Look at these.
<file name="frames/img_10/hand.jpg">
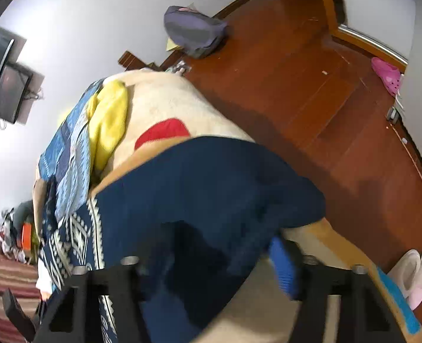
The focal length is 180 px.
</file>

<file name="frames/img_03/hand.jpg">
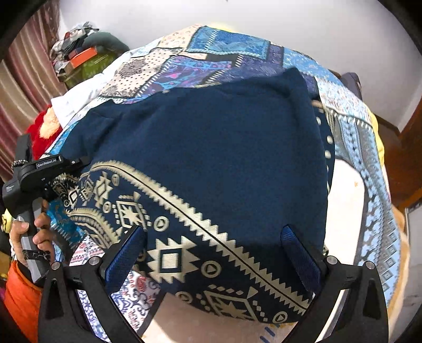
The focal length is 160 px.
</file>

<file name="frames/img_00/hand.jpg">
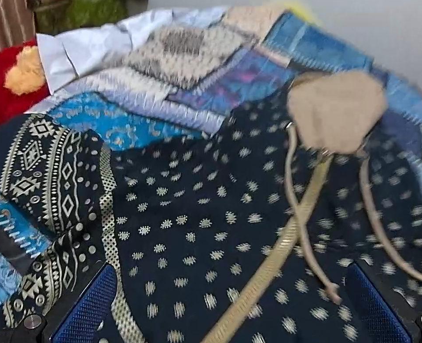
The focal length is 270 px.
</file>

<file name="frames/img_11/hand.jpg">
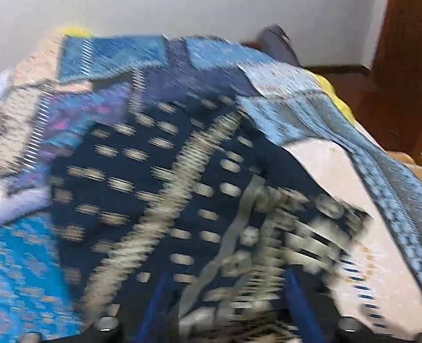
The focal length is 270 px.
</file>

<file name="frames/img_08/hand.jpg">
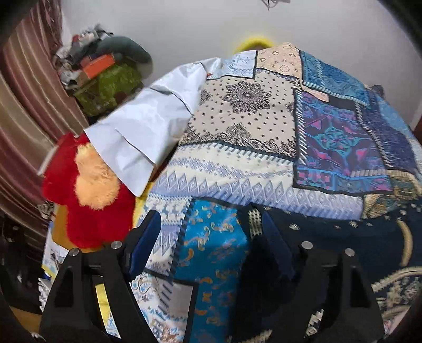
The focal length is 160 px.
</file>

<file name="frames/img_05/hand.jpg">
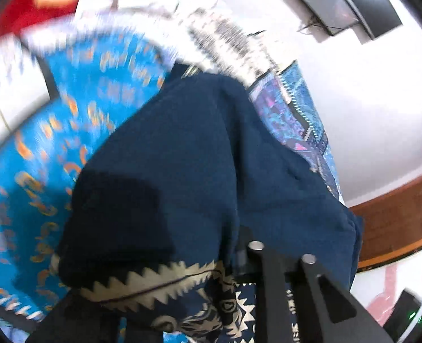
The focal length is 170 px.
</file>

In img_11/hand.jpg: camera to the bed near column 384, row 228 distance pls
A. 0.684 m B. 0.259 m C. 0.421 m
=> B.
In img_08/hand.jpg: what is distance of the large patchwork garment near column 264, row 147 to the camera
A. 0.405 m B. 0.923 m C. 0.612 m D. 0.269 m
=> D.
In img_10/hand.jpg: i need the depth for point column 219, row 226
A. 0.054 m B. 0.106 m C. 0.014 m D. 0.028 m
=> B.
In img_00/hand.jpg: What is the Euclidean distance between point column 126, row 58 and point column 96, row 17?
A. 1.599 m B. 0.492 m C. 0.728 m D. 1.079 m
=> D.
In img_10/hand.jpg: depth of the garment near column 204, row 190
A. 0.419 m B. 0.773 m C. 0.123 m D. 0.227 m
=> C.
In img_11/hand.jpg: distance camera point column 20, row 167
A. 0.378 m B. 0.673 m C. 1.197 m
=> A.
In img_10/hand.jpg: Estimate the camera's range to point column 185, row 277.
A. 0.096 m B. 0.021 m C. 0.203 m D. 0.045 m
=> A.
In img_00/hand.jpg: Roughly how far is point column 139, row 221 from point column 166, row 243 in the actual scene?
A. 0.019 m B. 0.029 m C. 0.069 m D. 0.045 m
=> D.
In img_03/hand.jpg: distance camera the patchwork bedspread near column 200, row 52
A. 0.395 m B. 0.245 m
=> A.
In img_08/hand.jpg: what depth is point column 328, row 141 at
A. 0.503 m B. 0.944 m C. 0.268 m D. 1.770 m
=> C.
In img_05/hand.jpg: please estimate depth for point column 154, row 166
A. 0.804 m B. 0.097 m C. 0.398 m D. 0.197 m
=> B.
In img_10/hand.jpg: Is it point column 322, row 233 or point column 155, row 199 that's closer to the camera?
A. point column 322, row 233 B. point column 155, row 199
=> A.
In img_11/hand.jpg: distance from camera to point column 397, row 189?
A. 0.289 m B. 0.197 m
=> A.
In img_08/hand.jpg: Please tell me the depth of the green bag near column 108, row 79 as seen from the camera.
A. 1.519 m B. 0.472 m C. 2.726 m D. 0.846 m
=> D.
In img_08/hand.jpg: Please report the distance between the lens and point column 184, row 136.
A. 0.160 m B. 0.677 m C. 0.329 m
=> C.
